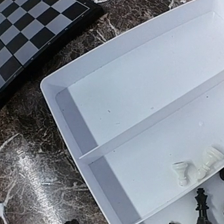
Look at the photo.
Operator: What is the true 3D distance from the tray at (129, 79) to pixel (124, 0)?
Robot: Approx. 15.0 cm
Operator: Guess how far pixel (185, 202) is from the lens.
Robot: Approx. 20.3 cm
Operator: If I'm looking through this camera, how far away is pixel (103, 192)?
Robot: Approx. 22.3 cm
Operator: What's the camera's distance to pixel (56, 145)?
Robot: Approx. 25.7 cm
